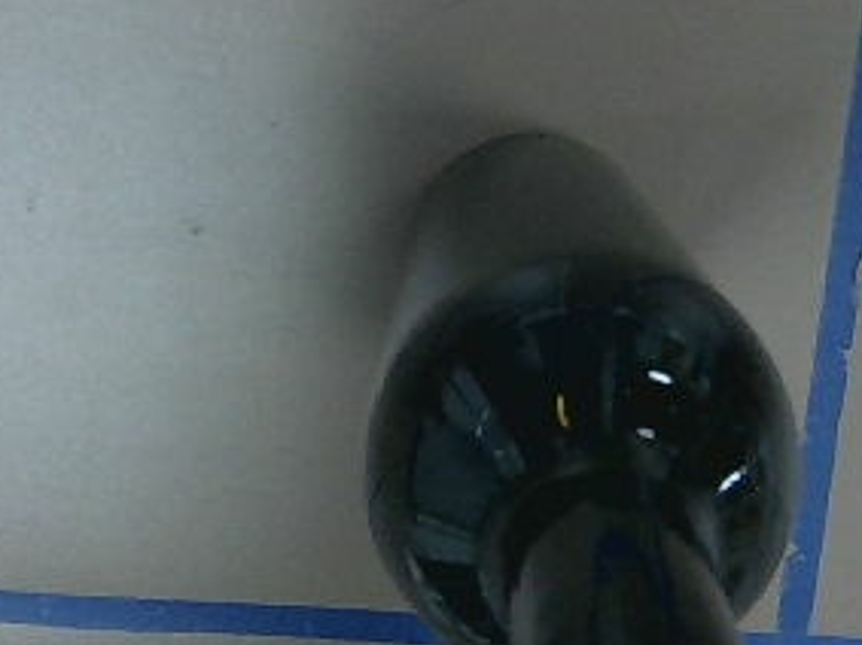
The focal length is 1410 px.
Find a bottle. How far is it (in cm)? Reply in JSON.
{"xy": [583, 451], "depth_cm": 20.5}
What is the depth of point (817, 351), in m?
0.386
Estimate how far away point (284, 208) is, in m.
0.374
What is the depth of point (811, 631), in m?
0.406
